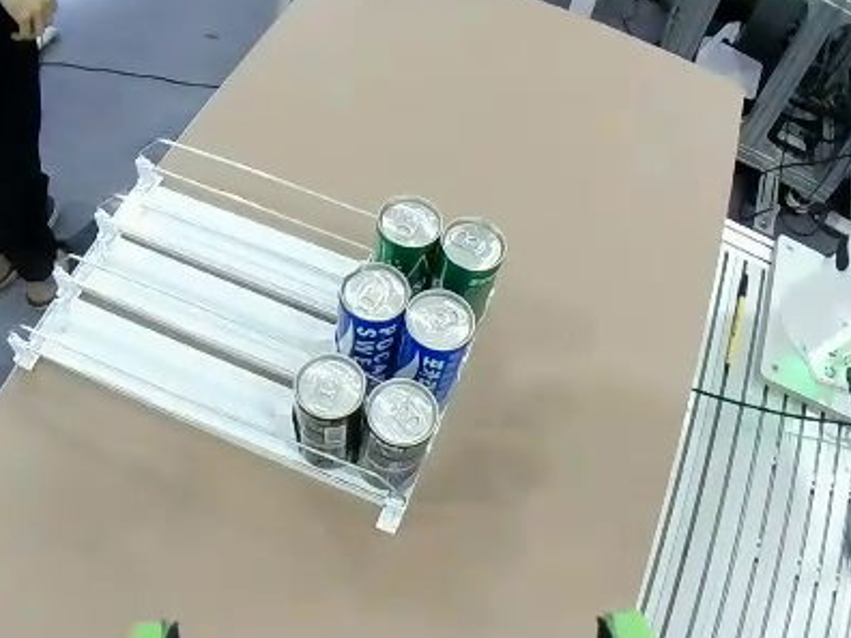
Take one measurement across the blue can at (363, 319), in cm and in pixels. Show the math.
Real size ≈ 4.7 cm
Edges: (339, 314), (402, 327)
Apparent size = √((402 − 339)² + (327 − 314)²) = 64 px
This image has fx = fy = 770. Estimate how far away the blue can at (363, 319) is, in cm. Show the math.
Depth = focal length × real size / apparent size = 770 × 4.7 / 64 = 56.5 cm
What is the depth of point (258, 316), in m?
0.70
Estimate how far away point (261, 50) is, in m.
0.86
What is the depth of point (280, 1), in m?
1.32
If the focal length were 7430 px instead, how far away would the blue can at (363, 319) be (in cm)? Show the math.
Depth = focal length × real size / apparent size = 7430 × 4.7 / 64 = 545.6 cm
